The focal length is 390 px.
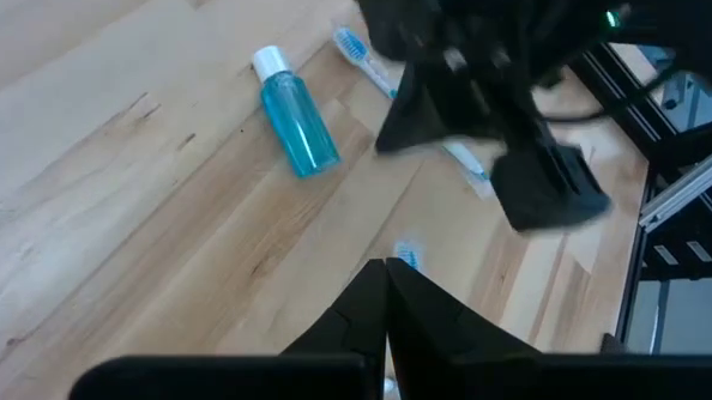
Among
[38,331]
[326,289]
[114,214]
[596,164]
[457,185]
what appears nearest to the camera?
[38,331]

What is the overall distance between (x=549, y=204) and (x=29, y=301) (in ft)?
0.778

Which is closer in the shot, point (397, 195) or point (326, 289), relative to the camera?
point (326, 289)

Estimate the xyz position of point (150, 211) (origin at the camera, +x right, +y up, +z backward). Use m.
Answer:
(-0.118, -0.007, -0.220)

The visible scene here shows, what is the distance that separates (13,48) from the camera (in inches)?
8.18

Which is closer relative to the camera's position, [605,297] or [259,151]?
[259,151]

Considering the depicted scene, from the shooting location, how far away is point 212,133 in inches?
9.78

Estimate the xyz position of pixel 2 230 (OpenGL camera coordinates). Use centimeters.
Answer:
(-17.3, -1.5, -18.6)

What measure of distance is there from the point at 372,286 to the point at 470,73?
130 millimetres

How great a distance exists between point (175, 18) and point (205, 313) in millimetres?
193

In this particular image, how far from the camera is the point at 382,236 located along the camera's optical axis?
0.950 ft

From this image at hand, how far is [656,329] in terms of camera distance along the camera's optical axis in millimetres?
1975

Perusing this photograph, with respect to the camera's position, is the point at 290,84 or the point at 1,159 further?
the point at 290,84

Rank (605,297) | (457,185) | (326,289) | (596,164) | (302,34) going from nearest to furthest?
(326,289) < (302,34) < (457,185) < (605,297) < (596,164)

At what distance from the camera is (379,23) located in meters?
0.138

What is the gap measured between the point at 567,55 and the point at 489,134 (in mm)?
44

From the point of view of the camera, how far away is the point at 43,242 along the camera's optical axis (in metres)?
0.192

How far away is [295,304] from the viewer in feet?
0.806

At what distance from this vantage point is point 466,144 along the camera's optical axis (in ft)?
1.174

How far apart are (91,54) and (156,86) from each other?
3.8 centimetres

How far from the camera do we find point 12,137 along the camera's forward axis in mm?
197

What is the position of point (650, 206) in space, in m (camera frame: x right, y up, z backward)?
(0.361, -0.008, -0.475)

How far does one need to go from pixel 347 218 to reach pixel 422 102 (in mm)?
108
